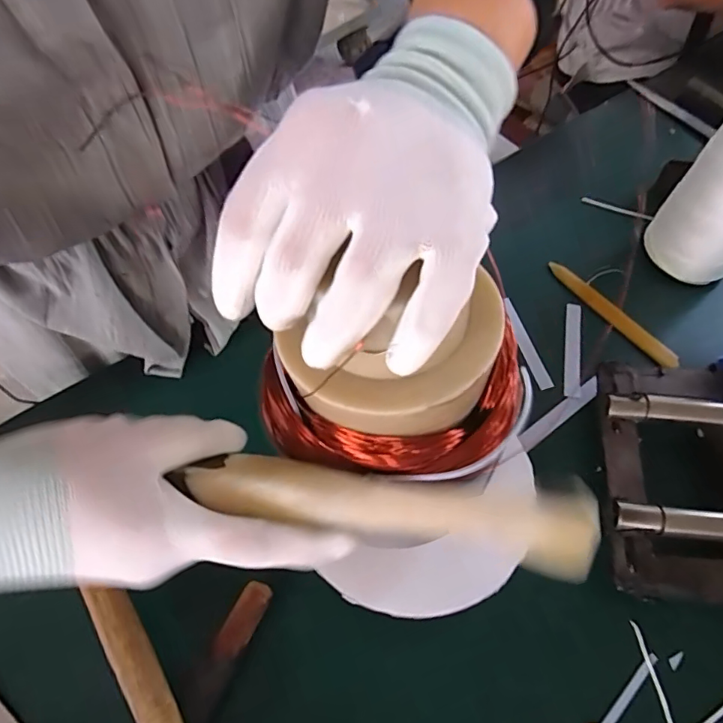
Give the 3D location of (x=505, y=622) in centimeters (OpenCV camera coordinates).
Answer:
(10.8, 19.6, 34.4)

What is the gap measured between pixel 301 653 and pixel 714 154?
0.552m

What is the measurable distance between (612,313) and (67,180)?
472 millimetres

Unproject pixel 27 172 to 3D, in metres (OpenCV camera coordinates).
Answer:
(-0.181, -0.101, 0.295)

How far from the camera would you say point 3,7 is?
19.5 cm

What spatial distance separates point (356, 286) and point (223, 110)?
169 mm

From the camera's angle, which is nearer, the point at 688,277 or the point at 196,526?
the point at 196,526

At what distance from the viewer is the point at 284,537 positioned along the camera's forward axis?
22.0 centimetres

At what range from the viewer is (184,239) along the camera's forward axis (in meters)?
0.411

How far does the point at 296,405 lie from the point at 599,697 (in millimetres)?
300

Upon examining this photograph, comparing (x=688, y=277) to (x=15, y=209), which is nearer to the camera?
(x=15, y=209)

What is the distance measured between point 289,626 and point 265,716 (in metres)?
0.058

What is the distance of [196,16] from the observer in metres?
0.235

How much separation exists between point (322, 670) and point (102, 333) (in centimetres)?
31.1

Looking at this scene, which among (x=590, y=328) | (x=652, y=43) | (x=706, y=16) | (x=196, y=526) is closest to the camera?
(x=196, y=526)

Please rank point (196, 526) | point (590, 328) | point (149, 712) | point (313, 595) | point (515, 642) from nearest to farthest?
point (196, 526)
point (149, 712)
point (515, 642)
point (313, 595)
point (590, 328)

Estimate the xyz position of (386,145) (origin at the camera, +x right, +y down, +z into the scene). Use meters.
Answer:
(0.010, -0.076, 0.183)

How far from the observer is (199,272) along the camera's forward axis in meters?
0.444

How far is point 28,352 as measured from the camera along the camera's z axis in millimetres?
465

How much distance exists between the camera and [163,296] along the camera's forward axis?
440 millimetres

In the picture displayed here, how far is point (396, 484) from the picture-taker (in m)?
0.241

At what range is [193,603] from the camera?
0.345 meters

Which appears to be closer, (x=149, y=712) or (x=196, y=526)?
(x=196, y=526)
